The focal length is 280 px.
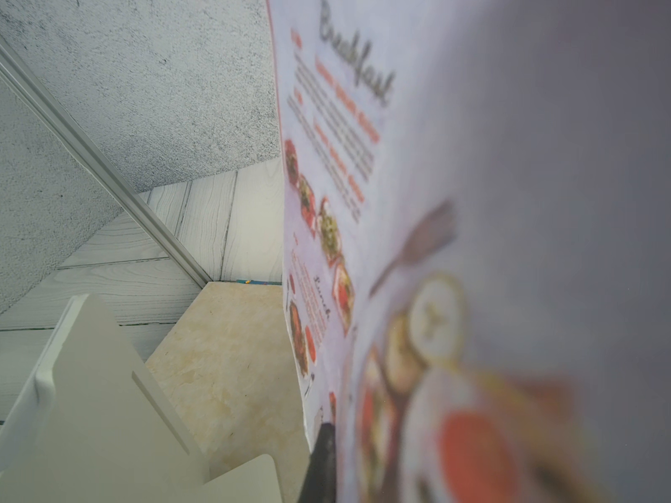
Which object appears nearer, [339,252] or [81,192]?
[339,252]

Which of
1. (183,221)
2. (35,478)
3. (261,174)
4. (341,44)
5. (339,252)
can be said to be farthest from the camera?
(183,221)

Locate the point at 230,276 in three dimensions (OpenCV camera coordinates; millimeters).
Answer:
(-262, 61, 702)

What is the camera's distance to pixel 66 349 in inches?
7.07

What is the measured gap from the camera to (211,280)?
2.481ft

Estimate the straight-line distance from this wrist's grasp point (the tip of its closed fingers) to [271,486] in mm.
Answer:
327

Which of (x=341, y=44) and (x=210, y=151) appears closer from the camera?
(x=341, y=44)

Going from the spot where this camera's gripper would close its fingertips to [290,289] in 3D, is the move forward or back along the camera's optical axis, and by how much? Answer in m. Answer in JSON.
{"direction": "forward", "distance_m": 0.056}

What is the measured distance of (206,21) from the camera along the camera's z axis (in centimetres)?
35.7

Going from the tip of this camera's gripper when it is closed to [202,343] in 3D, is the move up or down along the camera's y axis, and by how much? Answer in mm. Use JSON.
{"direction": "down", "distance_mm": 116}

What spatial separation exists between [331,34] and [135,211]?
704 mm

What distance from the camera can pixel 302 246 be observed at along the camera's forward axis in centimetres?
12.3

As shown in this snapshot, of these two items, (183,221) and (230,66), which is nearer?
(230,66)

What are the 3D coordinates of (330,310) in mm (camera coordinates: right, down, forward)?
(-2, 21, 103)

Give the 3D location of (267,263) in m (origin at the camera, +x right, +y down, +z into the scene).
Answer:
(-0.146, 0.026, 0.609)

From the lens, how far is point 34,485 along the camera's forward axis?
5.23 inches

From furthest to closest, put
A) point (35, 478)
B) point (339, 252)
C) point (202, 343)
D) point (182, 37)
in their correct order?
1. point (202, 343)
2. point (182, 37)
3. point (35, 478)
4. point (339, 252)

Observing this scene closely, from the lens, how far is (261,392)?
431 mm

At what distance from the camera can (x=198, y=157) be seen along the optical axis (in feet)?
1.657

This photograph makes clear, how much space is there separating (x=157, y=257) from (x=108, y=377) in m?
0.529

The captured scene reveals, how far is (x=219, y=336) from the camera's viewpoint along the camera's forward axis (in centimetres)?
54.9

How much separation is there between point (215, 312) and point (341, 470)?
60.3cm

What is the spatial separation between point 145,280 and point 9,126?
0.324 metres

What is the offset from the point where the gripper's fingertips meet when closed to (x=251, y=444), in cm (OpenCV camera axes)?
(-11.9, 19.5, 28.8)

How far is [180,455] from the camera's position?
0.303 meters

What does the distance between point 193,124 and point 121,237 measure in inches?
12.95

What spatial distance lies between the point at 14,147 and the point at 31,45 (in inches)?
6.21
